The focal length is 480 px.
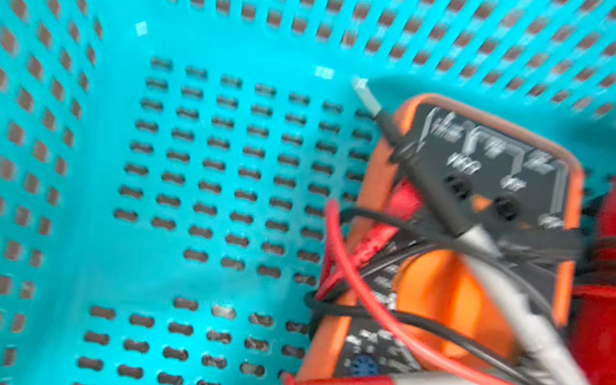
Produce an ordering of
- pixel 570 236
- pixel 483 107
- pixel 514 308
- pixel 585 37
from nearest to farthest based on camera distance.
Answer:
pixel 514 308, pixel 570 236, pixel 585 37, pixel 483 107

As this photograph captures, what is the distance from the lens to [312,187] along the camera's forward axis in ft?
0.682

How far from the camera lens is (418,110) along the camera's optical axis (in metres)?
0.187

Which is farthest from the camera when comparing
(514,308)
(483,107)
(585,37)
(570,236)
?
(483,107)

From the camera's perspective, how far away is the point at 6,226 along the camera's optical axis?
13.8cm

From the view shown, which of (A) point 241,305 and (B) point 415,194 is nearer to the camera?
(B) point 415,194

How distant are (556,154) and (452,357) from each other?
0.291ft

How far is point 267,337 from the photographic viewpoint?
18.5cm

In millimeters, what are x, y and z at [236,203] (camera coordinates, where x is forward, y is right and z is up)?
(195, -30, -5)

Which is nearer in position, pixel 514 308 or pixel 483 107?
pixel 514 308

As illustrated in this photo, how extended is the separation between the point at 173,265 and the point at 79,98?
0.069 m

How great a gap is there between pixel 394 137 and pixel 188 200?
84 mm

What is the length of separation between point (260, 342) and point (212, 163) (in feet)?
0.236

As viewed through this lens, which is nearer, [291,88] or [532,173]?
[532,173]

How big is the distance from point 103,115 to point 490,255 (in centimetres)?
14.9

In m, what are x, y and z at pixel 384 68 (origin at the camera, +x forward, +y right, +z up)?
(0.212, 0.031, 0.049)

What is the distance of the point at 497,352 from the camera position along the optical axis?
0.154 m

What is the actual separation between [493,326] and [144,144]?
0.469ft

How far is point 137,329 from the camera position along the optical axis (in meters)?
0.174

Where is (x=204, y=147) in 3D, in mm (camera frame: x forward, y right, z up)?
(197, -44, 17)

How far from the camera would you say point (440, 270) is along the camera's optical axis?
165 mm

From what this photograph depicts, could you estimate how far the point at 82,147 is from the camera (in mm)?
176

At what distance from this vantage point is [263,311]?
0.188m
